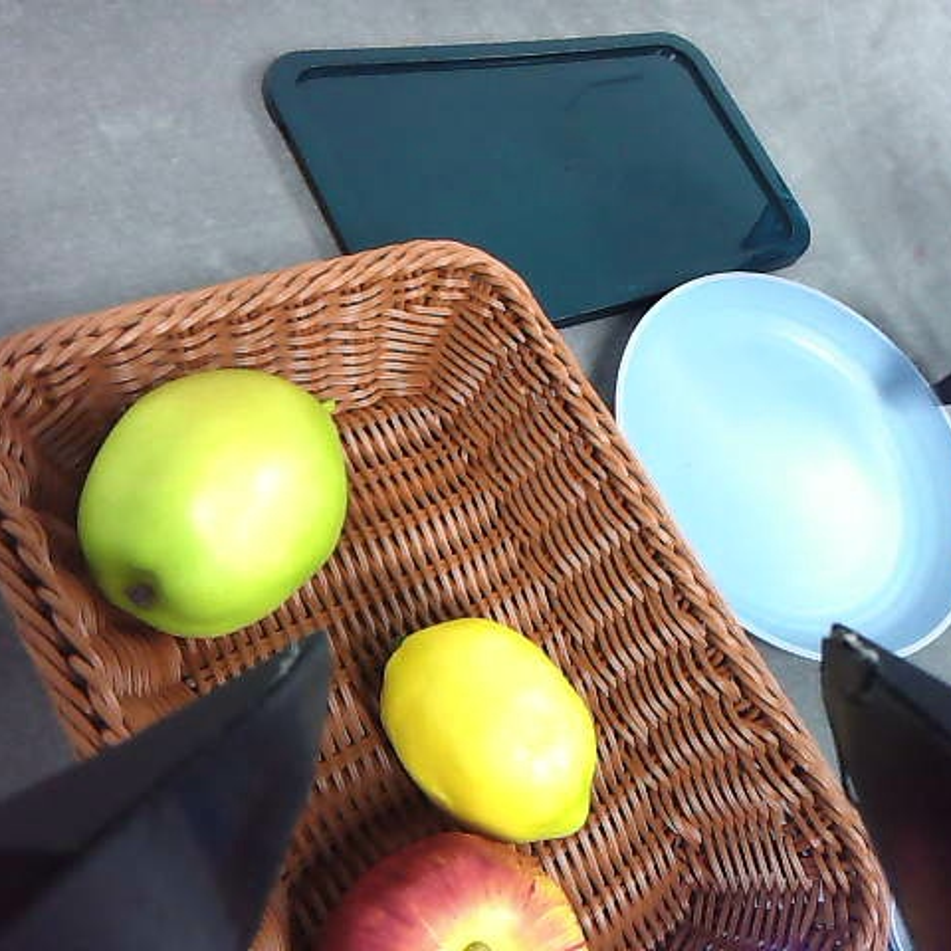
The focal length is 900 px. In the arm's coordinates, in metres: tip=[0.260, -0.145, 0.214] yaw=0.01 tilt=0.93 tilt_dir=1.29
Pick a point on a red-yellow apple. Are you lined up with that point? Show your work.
Red-yellow apple: pixel (452, 902)
Going straight down, the gripper lands at: (360, 841)
Error right in the image ≈ 0.020 m
Error up in the image ≈ -0.021 m
Image right, in the arm's axes = (cos(yaw), sin(yaw)) = (cos(0.01), sin(0.01)) = (1.000, 0.010)
Image up, in the arm's axes = (-sin(yaw), cos(yaw)) = (-0.010, 1.000)
Move = error right × image right + error up × image up = 0.020 × (1.000, 0.010) + (-0.021) × (-0.010, 1.000) = (0.020, -0.021) m
Target = tip + move = (0.260, -0.145) + (0.020, -0.021) = (0.280, -0.166) m
Distance to move = √(0.020² + (-0.021)²) = 0.029 m
Lined up (within 0.02 m)? 0.029 ≥ 0.02, so no
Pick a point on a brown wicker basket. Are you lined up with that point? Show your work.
Brown wicker basket: pixel (583, 577)
Going straight down, the gripper lands at: (360, 841)
Error right in the image ≈ 0.070 m
Error up in the image ≈ 0.094 m
Image right, in the arm's axes = (cos(yaw), sin(yaw)) = (cos(0.01), sin(0.01)) = (1.000, 0.010)
Image up, in the arm's axes = (-sin(yaw), cos(yaw)) = (-0.010, 1.000)
Move = error right × image right + error up × image up = 0.070 × (1.000, 0.010) + 0.094 × (-0.010, 1.000) = (0.069, 0.095) m
Target = tip + move = (0.260, -0.145) + (0.069, 0.095) = (0.329, -0.050) m
Distance to move = √(0.069² + 0.095²) = 0.117 m
Lined up (within 0.02 m)? 0.117 ≥ 0.02, so no
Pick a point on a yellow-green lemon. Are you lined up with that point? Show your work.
Yellow-green lemon: pixel (486, 728)
Going straight down, the gripper lands at: (360, 841)
Error right in the image ≈ 0.024 m
Error up in the image ≈ 0.025 m
Image right, in the arm's axes = (cos(yaw), sin(yaw)) = (cos(0.01), sin(0.01)) = (1.000, 0.010)
Image up, in the arm's axes = (-sin(yaw), cos(yaw)) = (-0.010, 1.000)
Move = error right × image right + error up × image up = 0.024 × (1.000, 0.010) + 0.025 × (-0.010, 1.000) = (0.024, 0.025) m
Target = tip + move = (0.260, -0.145) + (0.024, 0.025) = (0.284, -0.120) m
Distance to move = √(0.024² + 0.025²) = 0.035 m
Lined up (within 0.02 m)? 0.035 ≥ 0.02, so no
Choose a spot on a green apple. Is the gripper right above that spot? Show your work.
Green apple: pixel (214, 500)
Going straight down, the gripper lands at: (360, 841)
Error right in the image ≈ -0.061 m
Error up in the image ≈ 0.076 m
Image right, in the arm's axes = (cos(yaw), sin(yaw)) = (cos(0.01), sin(0.01)) = (1.000, 0.010)
Image up, in the arm's axes = (-sin(yaw), cos(yaw)) = (-0.010, 1.000)
Move = error right × image right + error up × image up = -0.061 × (1.000, 0.010) + 0.076 × (-0.010, 1.000) = (-0.062, 0.075) m
Target = tip + move = (0.260, -0.145) + (-0.062, 0.075) = (0.198, -0.070) m
Distance to move = √((-0.062)² + 0.075²) = 0.097 m
Lined up (within 0.02 m)? 0.097 ≥ 0.02, so no
